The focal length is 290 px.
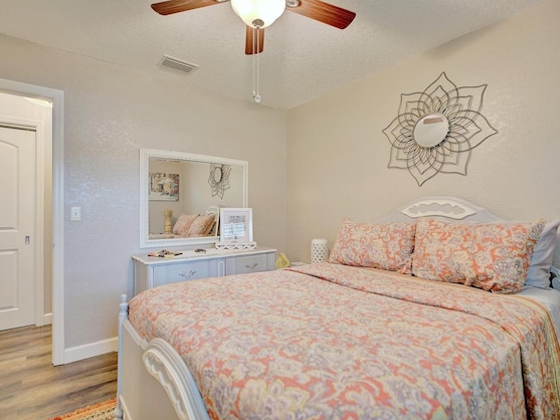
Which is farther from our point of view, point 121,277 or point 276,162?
point 276,162

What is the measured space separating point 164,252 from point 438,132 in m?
2.38

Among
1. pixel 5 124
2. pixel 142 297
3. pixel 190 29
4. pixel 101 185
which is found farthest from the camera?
pixel 5 124

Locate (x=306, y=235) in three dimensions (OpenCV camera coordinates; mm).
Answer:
(294, 292, 3303)

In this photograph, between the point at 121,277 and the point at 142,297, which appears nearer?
the point at 142,297

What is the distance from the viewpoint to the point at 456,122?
211 cm

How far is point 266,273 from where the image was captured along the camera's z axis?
6.21ft

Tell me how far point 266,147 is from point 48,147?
2336mm

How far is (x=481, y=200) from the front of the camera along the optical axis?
1.99 meters

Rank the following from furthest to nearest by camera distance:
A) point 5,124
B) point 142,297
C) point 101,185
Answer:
1. point 5,124
2. point 101,185
3. point 142,297

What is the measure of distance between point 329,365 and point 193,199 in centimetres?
237

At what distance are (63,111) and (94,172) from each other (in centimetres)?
49

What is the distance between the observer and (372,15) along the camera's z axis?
1833 millimetres

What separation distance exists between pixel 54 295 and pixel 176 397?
185cm

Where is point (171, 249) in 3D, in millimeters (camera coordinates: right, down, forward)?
(-1018, 372, 2686)

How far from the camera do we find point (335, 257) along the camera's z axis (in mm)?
2271

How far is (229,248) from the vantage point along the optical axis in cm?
287

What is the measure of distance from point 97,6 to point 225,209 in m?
1.82

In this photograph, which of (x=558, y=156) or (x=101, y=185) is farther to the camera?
(x=101, y=185)

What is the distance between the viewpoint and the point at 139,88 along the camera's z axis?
8.29ft

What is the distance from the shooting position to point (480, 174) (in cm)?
200

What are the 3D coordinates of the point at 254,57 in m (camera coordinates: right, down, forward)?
(-0.21, -1.23, 2.34)

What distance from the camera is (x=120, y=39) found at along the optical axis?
2072 mm
